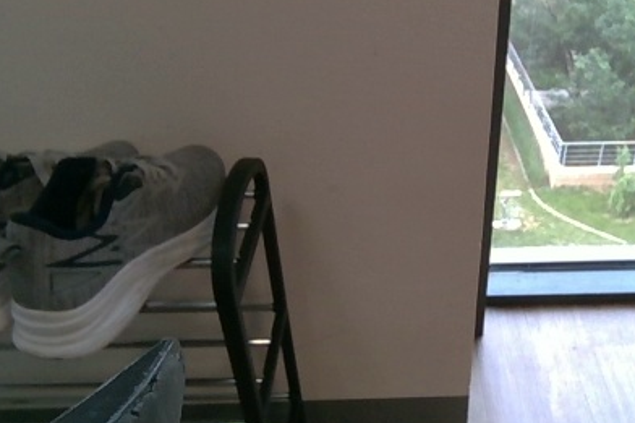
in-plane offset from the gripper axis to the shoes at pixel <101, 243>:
21.4 centimetres left / 16.6 centimetres down
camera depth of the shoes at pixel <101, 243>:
44.0 centimetres
